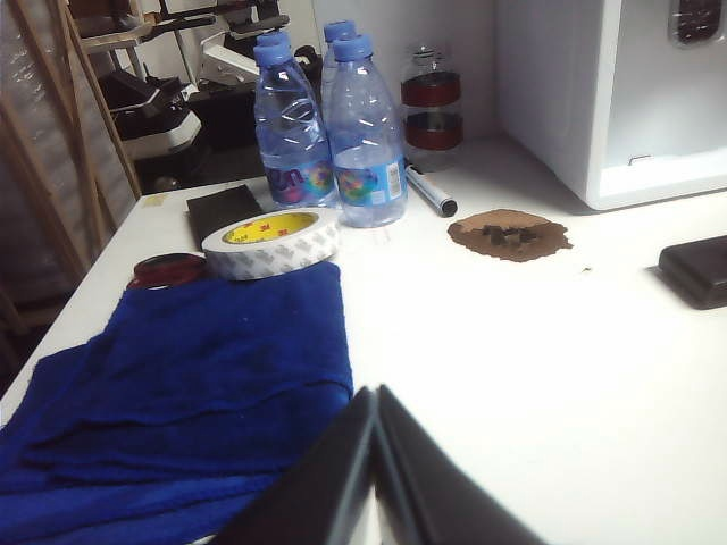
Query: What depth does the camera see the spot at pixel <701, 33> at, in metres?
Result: Depth: 0.409m.
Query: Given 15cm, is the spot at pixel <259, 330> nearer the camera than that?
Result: No
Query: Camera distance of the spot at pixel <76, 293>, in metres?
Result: I'd say 0.457m.
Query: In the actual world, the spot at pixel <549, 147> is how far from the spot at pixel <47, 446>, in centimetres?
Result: Just about 47.2cm.
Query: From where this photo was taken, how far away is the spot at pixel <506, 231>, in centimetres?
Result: The depth is 45.3cm.
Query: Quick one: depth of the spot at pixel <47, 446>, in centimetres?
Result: Depth: 27.9cm.
